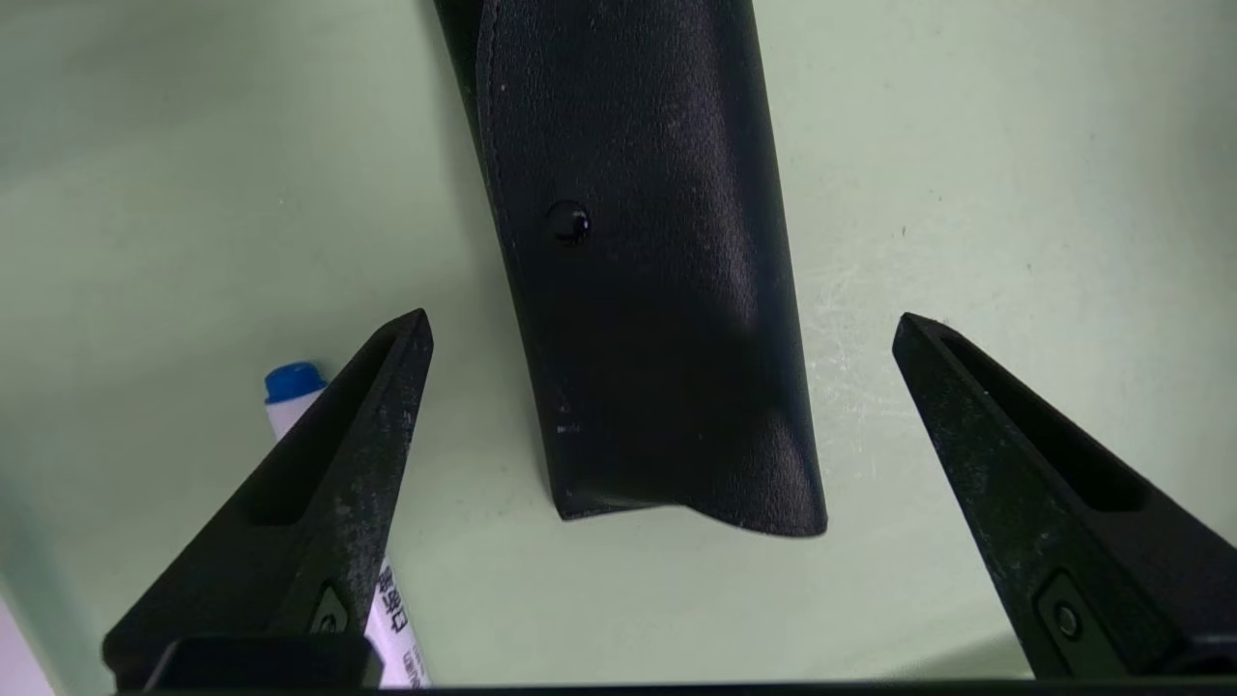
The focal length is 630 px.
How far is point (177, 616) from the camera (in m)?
0.064
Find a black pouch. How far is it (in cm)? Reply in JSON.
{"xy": [612, 88], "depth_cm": 13.2}
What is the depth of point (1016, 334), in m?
0.187
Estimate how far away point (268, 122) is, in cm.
16.3
